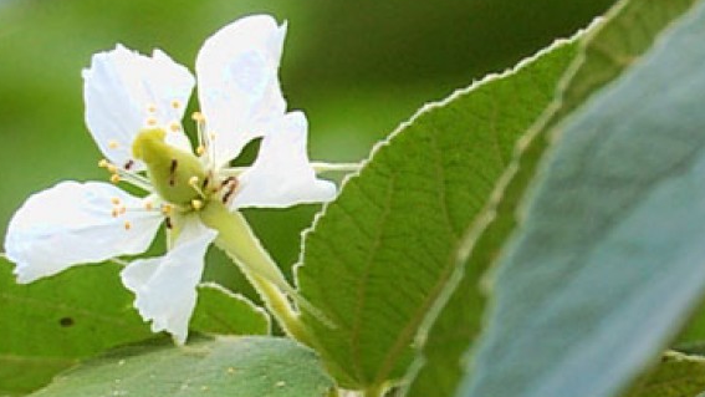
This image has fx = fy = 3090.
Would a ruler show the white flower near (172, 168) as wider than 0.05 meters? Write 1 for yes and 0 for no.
0
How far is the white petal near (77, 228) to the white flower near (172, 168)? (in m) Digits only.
0.007
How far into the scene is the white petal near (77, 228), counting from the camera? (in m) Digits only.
0.159
